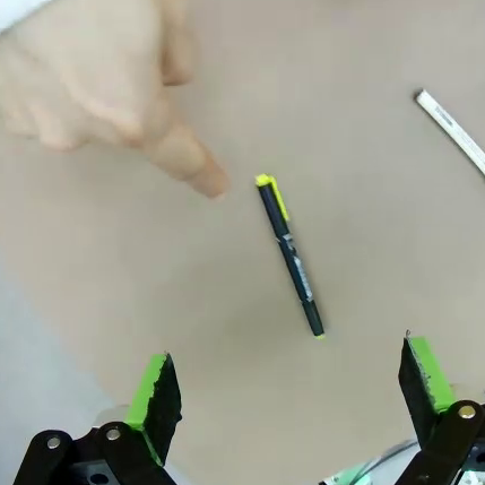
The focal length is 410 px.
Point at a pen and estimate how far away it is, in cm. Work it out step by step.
Location: (270, 193)
Opposite edges: (263, 174), (323, 335)
Size in the image = √((323 - 263)² + (335 - 174)²) = 172 px
Physical size ≈ 13.4 cm
Distance from the camera = focal length × physical size / size in the image = 410 × 13.4 / 172 = 31.9 cm
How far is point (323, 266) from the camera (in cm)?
31.1
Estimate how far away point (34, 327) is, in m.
1.35
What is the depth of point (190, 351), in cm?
33.4
